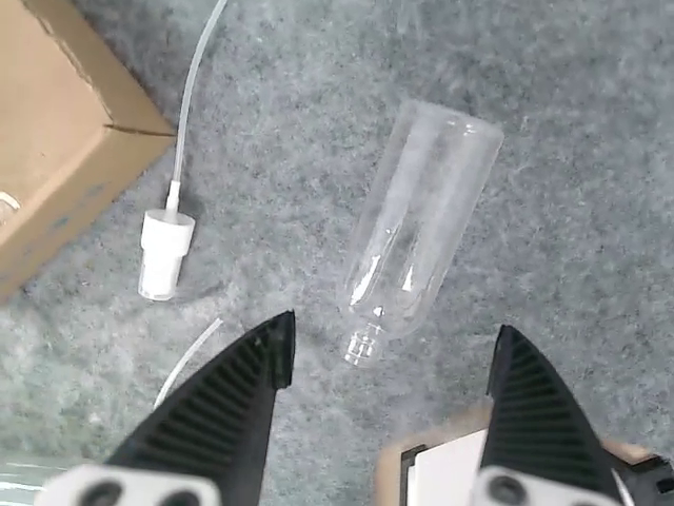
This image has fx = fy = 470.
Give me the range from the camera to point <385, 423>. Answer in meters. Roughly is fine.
0.25 meters, roughly.
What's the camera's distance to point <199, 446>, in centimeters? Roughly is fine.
Estimated at 9 centimeters.
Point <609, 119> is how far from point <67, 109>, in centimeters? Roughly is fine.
The distance is about 26 centimeters.
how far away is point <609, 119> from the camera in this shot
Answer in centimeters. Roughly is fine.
I'd say 21 centimeters.
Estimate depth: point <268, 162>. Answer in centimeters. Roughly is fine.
Somewhere near 23 centimeters.
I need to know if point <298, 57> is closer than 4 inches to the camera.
no
